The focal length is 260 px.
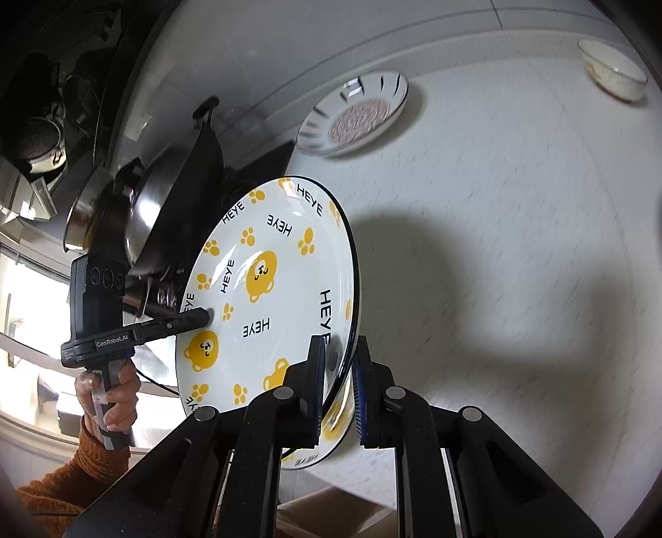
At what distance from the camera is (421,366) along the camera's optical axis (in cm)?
18.5

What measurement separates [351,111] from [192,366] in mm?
423

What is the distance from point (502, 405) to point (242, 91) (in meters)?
0.614

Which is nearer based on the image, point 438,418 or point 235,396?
point 438,418

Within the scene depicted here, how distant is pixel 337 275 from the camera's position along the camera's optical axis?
0.495ft

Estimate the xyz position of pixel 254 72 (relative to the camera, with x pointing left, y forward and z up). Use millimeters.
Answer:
(143, 342, 387)

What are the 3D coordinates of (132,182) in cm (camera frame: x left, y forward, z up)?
(35.1, 32.2, 17.0)

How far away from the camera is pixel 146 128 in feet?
1.533

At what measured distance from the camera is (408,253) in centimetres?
22.5

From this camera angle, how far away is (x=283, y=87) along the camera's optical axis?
14.95 inches

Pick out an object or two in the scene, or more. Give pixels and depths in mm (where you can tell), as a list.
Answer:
- dark wok (182,199): 303 mm
- small cream bowl (612,77)

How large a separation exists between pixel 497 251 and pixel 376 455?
199 millimetres

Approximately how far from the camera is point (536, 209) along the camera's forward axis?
0.159m

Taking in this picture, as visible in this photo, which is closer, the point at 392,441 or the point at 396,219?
the point at 392,441

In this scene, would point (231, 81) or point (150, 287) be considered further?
point (150, 287)

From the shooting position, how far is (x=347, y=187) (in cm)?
30.3

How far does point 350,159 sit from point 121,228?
56.0cm

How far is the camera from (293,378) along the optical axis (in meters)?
0.099
